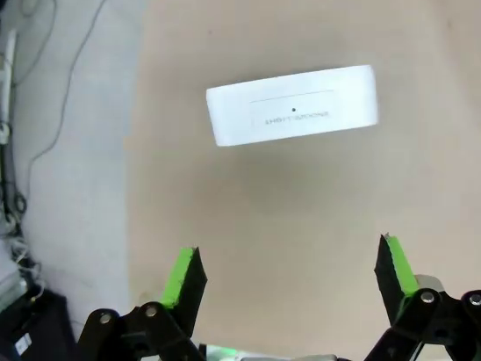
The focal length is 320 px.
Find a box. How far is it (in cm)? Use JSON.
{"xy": [291, 105], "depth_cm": 24.0}
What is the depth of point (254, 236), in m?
0.338
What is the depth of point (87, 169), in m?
1.250
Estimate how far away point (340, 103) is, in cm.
23.7
